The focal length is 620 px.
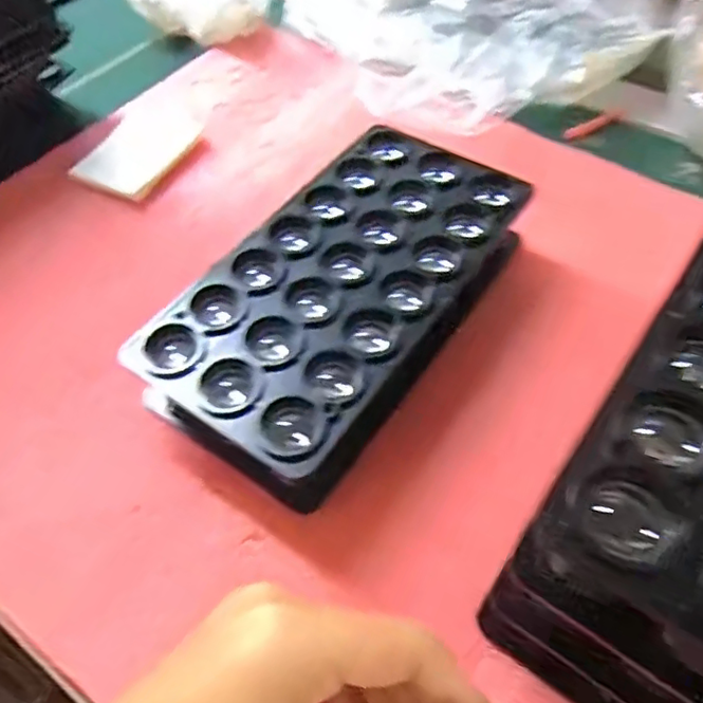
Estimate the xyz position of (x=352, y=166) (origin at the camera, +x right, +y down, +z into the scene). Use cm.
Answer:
(0.1, -9.7, 32.5)

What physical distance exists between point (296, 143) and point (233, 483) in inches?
9.38

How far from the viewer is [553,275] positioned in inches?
12.82

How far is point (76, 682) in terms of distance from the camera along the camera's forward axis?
22.1 cm

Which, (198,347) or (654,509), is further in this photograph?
(198,347)

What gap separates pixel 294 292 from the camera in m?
0.278

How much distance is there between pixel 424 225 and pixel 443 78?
0.458ft

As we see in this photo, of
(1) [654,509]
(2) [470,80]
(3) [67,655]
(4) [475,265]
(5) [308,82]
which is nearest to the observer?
(1) [654,509]

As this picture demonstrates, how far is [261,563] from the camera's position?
0.803ft

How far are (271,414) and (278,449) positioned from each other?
0.015 m

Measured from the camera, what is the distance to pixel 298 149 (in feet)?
1.313

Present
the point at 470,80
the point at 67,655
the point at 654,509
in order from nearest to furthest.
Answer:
the point at 654,509
the point at 67,655
the point at 470,80

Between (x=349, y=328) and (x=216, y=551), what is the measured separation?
4.19 inches

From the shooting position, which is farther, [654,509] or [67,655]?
[67,655]

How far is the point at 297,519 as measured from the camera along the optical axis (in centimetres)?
25.6

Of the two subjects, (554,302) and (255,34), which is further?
(255,34)

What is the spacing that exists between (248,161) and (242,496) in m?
0.225

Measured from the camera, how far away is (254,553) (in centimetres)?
24.7

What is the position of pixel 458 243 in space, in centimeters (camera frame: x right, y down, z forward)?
(5.1, -5.1, 29.3)

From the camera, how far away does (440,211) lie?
1.005 feet

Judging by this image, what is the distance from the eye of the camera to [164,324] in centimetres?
26.7

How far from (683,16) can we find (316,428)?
13.23 inches

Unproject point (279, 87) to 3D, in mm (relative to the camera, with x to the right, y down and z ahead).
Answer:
(-51, -188, 439)
